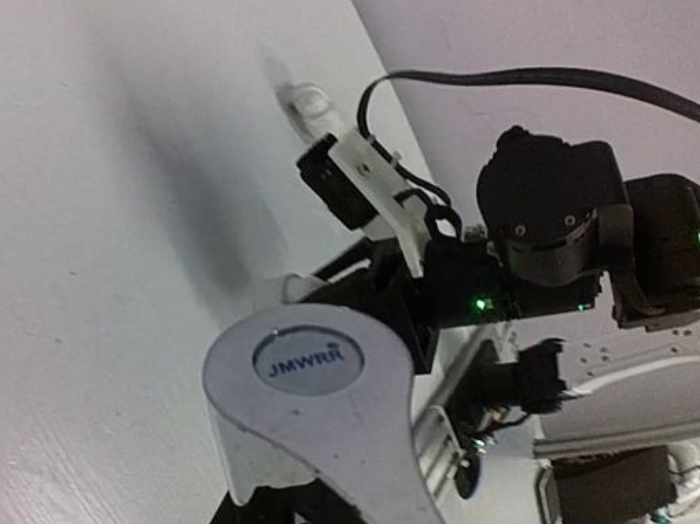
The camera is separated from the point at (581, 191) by 18 cm.
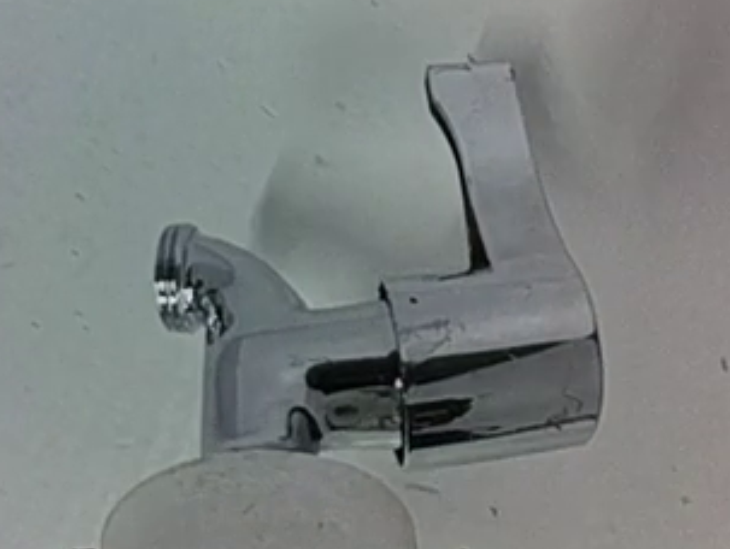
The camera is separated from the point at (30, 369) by 19 cm.
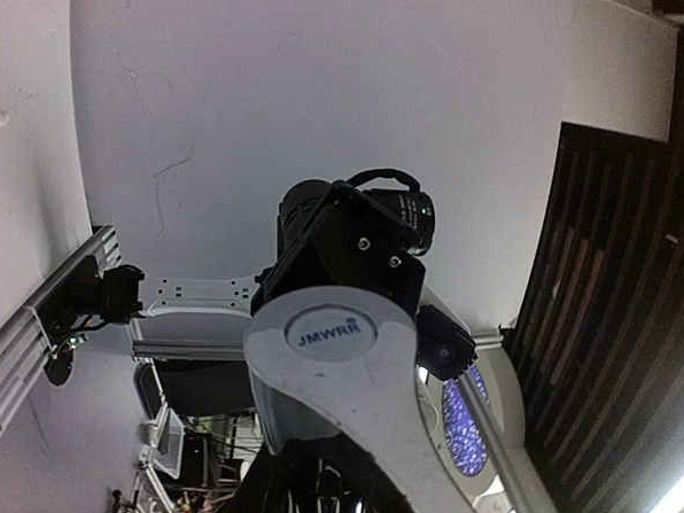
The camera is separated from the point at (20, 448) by 37 cm.
